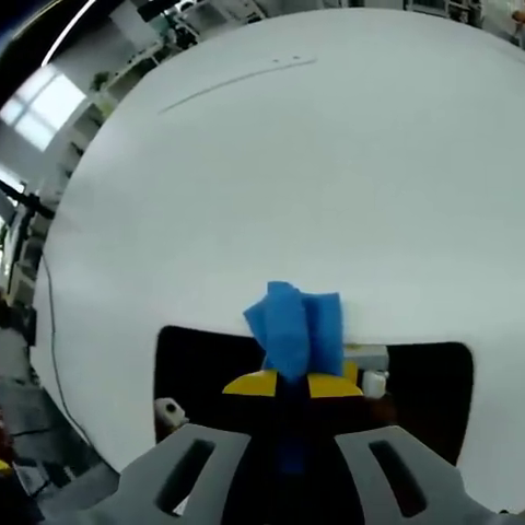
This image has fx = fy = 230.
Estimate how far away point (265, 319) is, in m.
0.12
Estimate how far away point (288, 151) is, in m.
0.19
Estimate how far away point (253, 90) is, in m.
0.25
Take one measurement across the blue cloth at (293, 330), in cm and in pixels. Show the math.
True span ≈ 4.7 cm
Endpoints: (252, 332), (341, 329)
Apparent span = √((341 - 252)² + (332 - 329)²) = 89 px
